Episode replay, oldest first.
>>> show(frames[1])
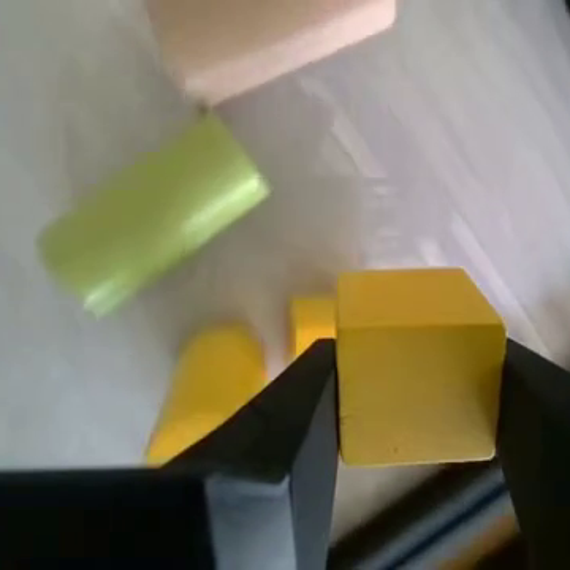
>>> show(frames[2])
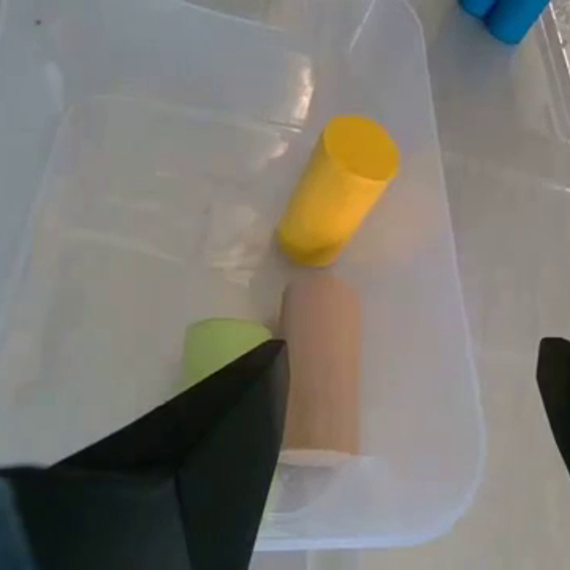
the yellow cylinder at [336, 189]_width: 1.1 inches.
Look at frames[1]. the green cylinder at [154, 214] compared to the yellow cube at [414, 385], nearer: The yellow cube.
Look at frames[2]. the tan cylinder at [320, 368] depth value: 6.7 inches.
